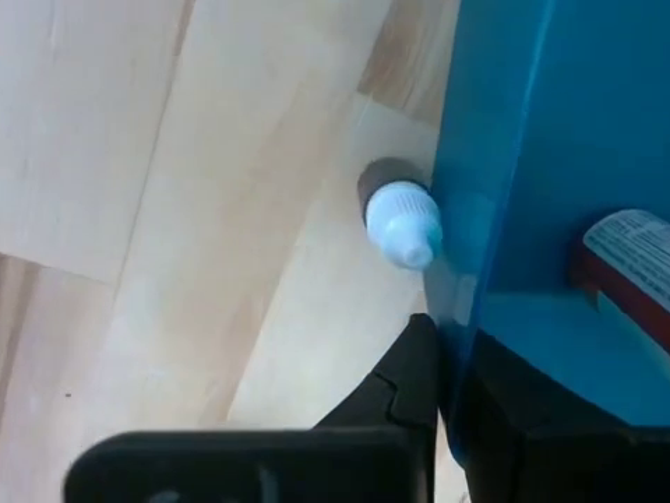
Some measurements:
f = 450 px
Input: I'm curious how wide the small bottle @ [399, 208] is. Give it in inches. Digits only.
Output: 0.8
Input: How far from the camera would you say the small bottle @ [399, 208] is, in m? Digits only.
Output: 0.113
